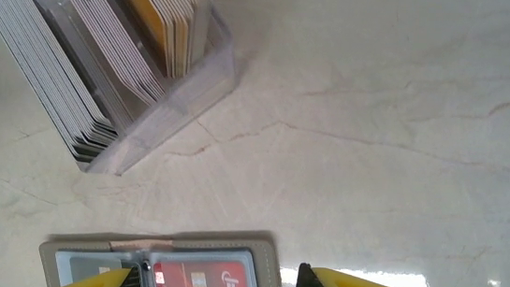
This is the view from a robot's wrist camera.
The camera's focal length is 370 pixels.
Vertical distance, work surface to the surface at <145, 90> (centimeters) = 6.3
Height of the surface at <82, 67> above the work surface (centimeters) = 5.3
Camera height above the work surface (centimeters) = 18.8
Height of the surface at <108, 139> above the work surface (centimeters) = 4.8
